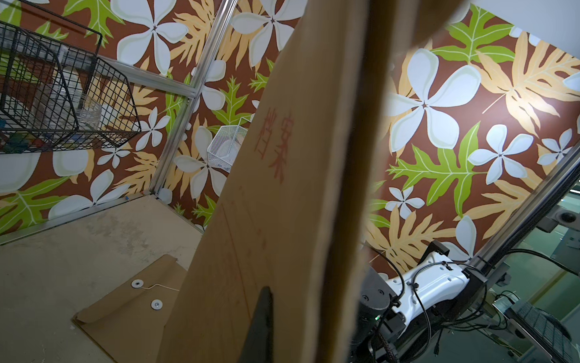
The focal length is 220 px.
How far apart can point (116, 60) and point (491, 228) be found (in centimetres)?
104.9

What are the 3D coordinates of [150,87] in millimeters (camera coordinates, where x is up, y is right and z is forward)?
(235, -371, 564)

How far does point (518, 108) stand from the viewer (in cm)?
60.8

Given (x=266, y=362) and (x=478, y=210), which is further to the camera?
(x=478, y=210)

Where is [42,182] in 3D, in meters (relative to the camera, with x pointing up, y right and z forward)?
(-0.002, -0.558, 0.471)

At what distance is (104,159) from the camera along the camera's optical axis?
0.589 m

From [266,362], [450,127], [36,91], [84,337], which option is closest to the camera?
[266,362]

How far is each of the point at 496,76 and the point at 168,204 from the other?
1.118m

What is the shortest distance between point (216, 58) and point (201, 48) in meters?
0.056

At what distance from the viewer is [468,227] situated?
0.684 metres

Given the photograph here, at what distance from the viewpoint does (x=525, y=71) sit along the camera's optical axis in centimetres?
59.0

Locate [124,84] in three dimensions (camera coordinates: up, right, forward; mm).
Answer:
(223, -408, 518)

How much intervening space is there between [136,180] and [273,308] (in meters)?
0.861

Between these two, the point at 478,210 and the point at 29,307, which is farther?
the point at 478,210

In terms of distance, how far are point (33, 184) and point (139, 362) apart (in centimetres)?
42.0

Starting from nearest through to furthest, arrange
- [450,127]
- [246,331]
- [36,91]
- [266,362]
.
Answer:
[266,362]
[246,331]
[36,91]
[450,127]

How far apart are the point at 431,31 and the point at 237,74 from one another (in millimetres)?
736

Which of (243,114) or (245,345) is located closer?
(245,345)

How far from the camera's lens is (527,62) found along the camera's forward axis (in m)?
0.586

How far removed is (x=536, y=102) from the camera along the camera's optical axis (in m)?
0.600

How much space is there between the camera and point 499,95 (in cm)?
60.9

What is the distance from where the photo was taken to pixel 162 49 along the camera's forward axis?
1.850ft

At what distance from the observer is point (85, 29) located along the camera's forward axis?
1.274 feet
